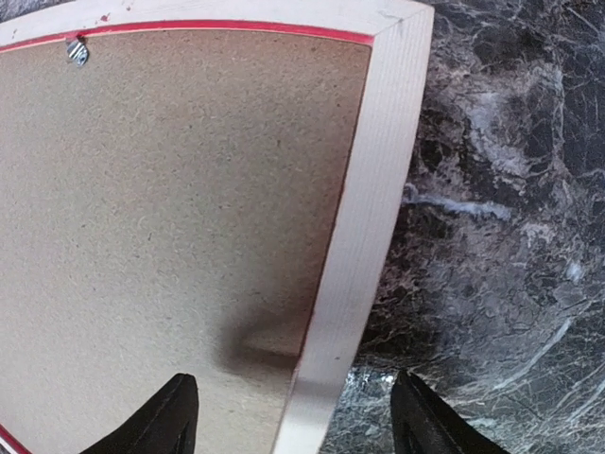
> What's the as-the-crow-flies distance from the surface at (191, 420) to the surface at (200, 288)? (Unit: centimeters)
4.7 centimeters.
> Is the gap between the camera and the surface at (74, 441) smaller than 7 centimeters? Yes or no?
No.
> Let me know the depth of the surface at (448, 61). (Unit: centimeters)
9.1 centimeters.
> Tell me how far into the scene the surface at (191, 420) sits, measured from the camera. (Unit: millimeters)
88 millimeters.
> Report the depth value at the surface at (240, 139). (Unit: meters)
0.105 meters.
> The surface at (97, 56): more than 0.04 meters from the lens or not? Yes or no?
Yes.
